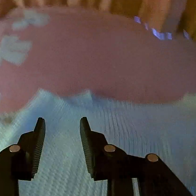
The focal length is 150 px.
Operator: Pixel (x=154, y=137) and the pink blanket at pixel (x=109, y=62): which is further from the camera?
Options: pixel (x=154, y=137) | the pink blanket at pixel (x=109, y=62)
Robot: the pink blanket at pixel (x=109, y=62)
Operator: need distance pixel (x=141, y=52) to pixel (x=142, y=109)
Options: 16 mm | 34 mm | 73 mm | 156 mm
Robot: 156 mm
Operator: How far from the camera would you say pixel (x=20, y=147) is?
Options: 33 mm | 72 mm
Robot: 72 mm
